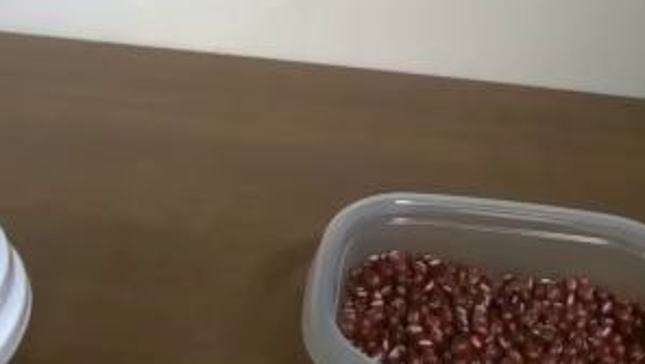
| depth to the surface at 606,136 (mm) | 539 |
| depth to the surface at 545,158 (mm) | 506 |
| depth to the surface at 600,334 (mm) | 286 |
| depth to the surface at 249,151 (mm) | 490 |
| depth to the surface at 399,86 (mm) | 596 |
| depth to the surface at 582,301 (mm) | 301 |
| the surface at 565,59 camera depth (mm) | 597 |
